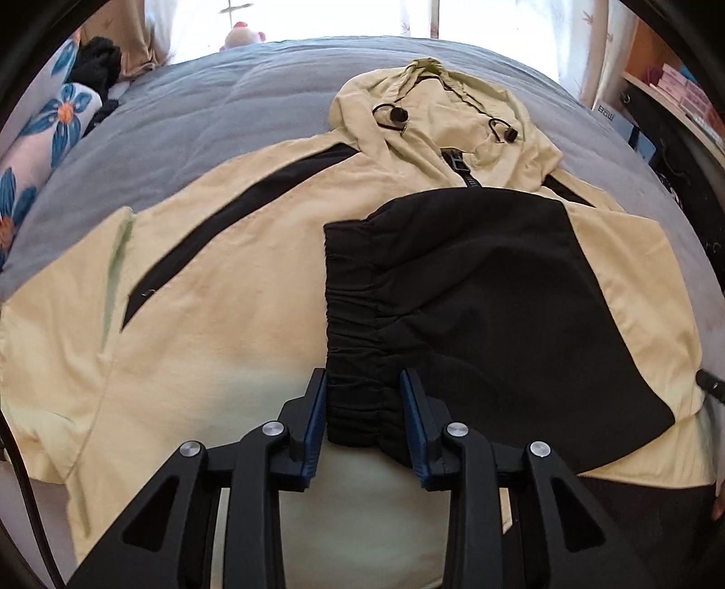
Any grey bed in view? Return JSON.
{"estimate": true}
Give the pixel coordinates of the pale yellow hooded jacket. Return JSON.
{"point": [236, 281]}
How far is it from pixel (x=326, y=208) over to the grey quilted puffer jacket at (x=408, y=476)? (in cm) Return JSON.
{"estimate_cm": null}
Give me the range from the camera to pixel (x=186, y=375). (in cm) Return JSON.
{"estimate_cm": 11.5}
